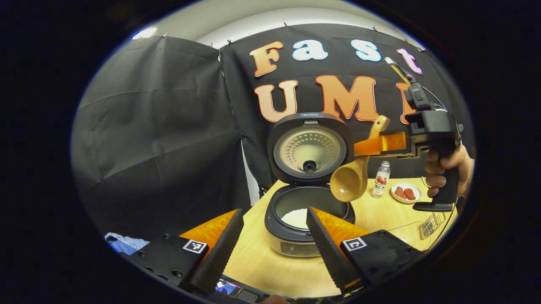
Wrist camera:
1. How far apart are the point at column 221, row 94 and the point at column 307, row 107 in real space, point to point (cm)?
Around 64.4 cm.
2. Depth estimate for the point at column 163, row 181, please. I need it in cm.
The point at column 163, row 181 sits about 49.4 cm away.
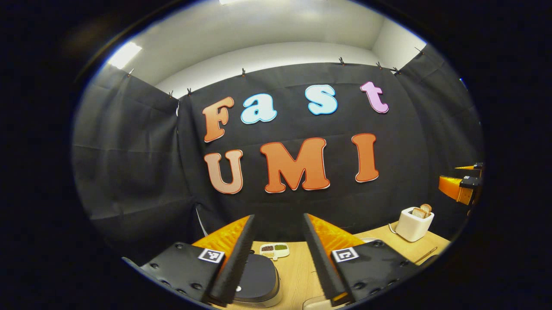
3. How far apart are the point at column 329, row 181 and the point at column 183, row 160 in real space, point to point (cm)?
Around 104.4 cm.
4. Depth estimate for the point at column 355, row 99, please. I need it in cm.
The point at column 355, row 99 sits about 66.3 cm away.
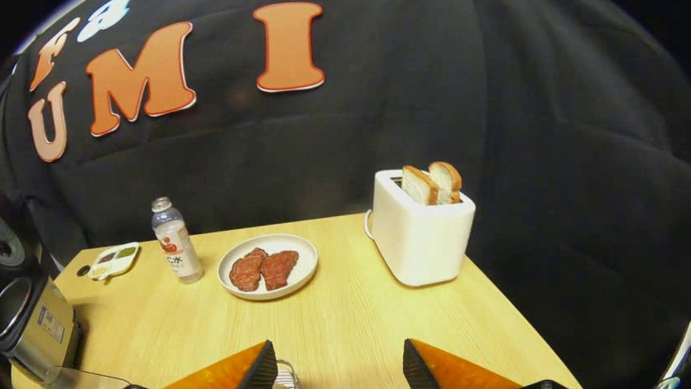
5. How far apart are the point at column 321, row 134 and the point at column 180, row 231 in real space, point to point (cm)?
Around 38.7 cm.
6. Depth estimate for the point at column 376, row 361, please. I need it in cm.
The point at column 376, row 361 sits about 26.2 cm away.
